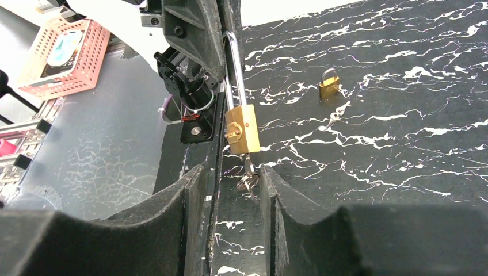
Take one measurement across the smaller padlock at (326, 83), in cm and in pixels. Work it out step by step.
Actual size ~ 3.7 cm
Edge pixels: (319, 83), (339, 83)
Size in pixels = 339 - 319 = 20 px
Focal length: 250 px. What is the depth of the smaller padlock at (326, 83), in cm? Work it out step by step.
Depth = focal length * actual size / size in pixels = 250 * 3.7 / 20 = 46.2 cm
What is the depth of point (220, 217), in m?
0.395
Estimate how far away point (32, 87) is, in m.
0.687
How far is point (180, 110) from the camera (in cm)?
55.3
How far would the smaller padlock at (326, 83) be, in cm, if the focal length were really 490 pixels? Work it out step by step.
Depth = focal length * actual size / size in pixels = 490 * 3.7 / 20 = 90.7 cm
